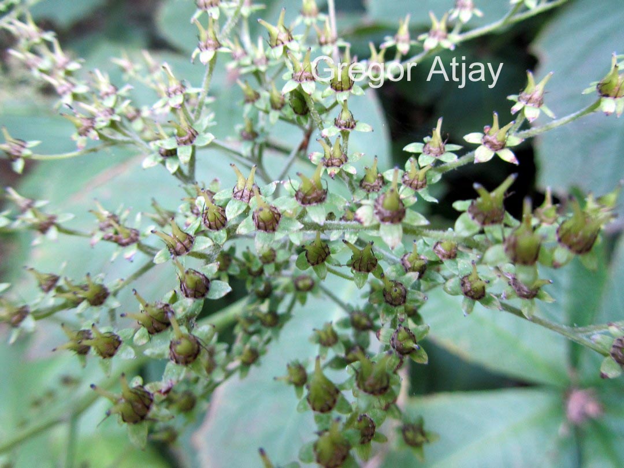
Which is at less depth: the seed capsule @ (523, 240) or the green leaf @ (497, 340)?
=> seed capsule
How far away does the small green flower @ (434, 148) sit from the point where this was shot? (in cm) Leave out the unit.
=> 9.5
